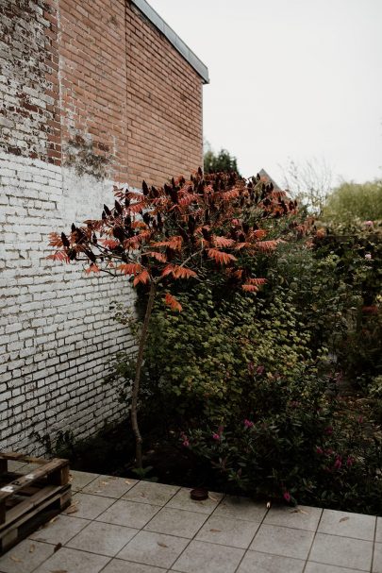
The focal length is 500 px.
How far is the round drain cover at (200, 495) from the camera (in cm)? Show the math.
Endpoints: (189, 494), (208, 494)
Actual size ≈ 15.6 cm
Size in pixels = 208 − 189 = 19 px
Depth = focal length × actual size / size in pixels = 500 × 15.6 / 19 = 410.5 cm
